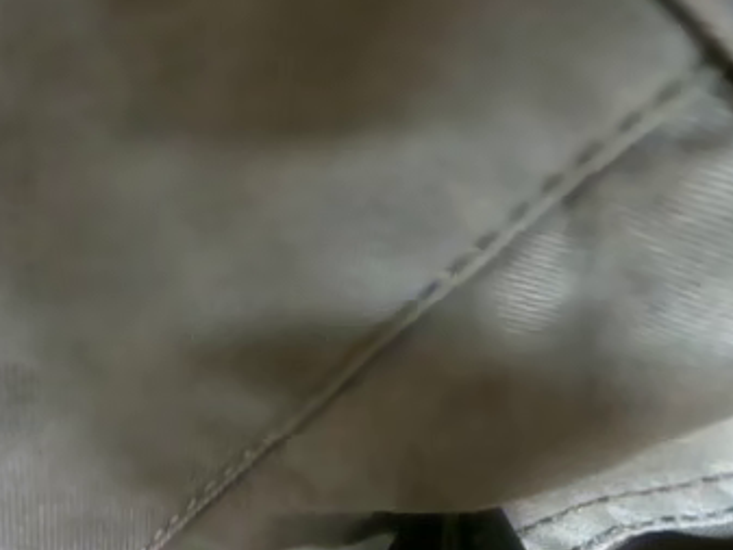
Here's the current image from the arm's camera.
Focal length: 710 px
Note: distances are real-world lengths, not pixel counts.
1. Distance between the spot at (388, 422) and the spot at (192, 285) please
Roughly 2.8 cm.
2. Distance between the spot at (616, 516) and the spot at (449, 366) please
Roughly 3.7 cm.
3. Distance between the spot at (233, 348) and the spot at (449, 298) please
Roughly 2.6 cm.
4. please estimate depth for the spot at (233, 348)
Roughly 8.5 cm.
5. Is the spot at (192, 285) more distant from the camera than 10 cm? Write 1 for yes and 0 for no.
0
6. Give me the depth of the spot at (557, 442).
Roughly 8.6 cm.
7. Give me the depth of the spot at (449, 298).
Roughly 8.1 cm.
